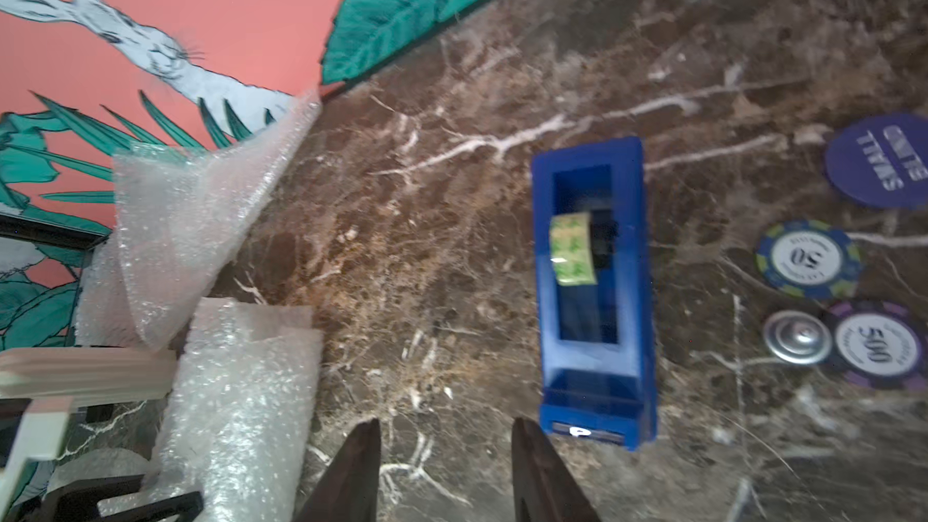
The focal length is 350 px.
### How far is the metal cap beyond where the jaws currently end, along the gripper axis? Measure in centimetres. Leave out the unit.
7.5

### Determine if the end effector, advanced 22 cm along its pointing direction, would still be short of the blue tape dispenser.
Nope.

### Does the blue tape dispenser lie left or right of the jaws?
right

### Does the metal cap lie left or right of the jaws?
right

